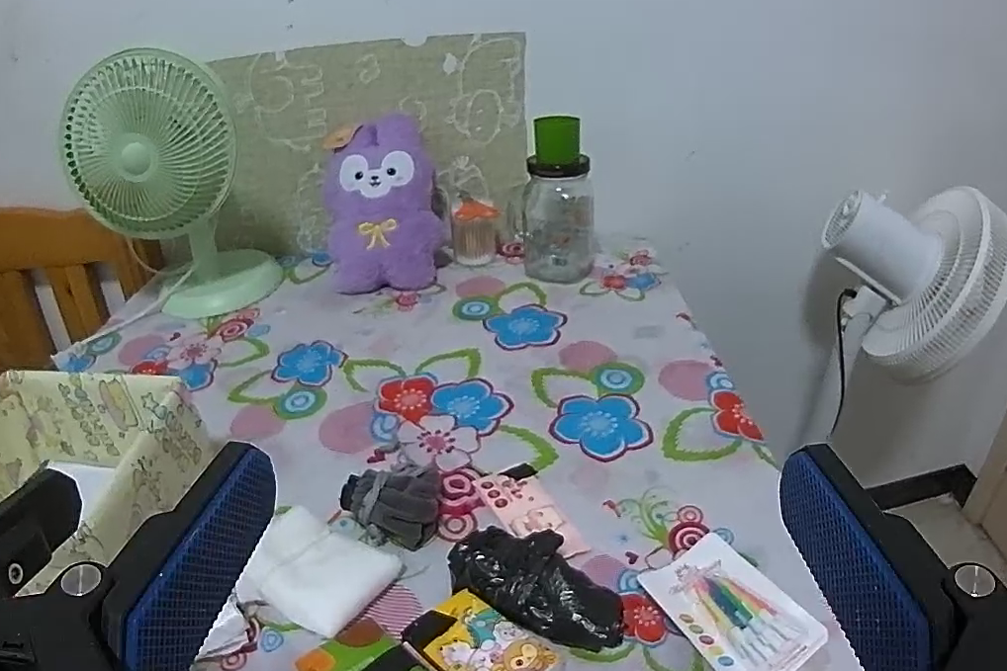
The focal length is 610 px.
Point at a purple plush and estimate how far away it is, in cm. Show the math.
Location: (385, 233)
Edges: (326, 207), (432, 199)
Size in the image = sqrt((432 - 326)**2 + (207 - 199)**2) = 106 px
Physical size ~ 12.9 cm
Distance = focal length * physical size / size in the image = 610 * 12.9 / 106 = 74.2 cm
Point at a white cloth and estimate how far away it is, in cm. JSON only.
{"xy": [320, 576], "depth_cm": 30.8}
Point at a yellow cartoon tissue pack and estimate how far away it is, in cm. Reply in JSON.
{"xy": [484, 657], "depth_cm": 26.3}
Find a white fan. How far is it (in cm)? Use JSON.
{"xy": [935, 273], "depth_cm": 66.3}
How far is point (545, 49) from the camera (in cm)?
73.4
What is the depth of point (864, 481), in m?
1.111
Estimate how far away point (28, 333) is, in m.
0.807
